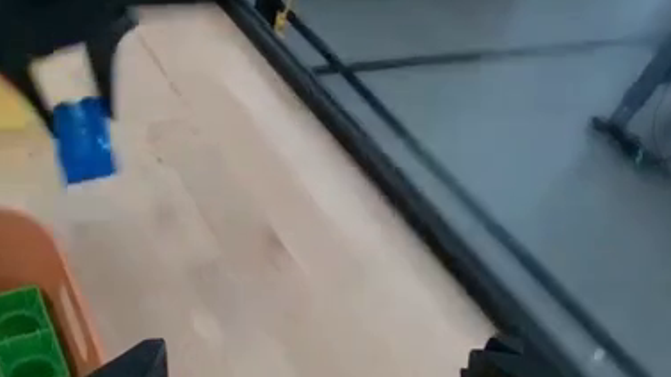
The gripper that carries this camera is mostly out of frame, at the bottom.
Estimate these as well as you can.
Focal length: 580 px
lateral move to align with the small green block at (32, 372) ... left 12.4 centimeters
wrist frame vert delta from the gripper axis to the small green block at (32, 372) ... down 10.1 centimeters
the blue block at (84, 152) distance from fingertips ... 28.9 centimeters
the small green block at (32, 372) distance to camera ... 29.5 centimeters
